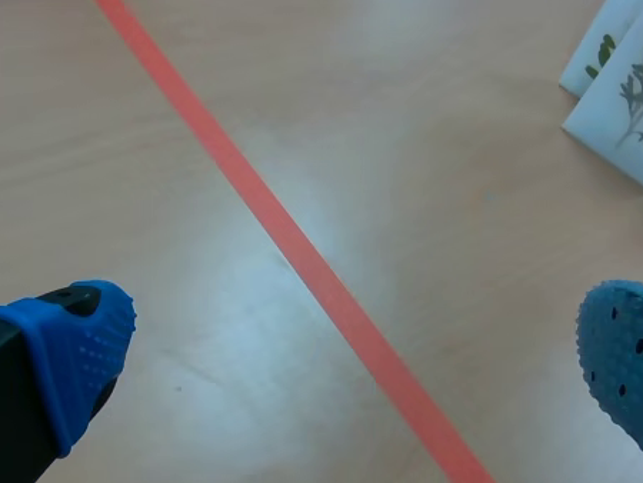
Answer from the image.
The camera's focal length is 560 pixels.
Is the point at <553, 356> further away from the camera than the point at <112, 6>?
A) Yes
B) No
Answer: B
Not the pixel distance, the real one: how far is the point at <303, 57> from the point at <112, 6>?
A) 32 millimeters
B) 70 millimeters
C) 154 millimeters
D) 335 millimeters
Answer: C
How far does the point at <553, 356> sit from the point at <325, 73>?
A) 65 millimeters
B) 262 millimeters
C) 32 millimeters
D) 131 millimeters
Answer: B
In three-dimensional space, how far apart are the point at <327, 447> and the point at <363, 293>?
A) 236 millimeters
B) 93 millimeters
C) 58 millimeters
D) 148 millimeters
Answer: B
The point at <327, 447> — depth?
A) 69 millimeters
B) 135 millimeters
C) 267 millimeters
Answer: C
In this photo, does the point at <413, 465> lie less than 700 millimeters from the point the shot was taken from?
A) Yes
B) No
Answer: A
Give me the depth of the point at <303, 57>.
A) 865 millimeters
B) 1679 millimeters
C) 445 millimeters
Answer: C
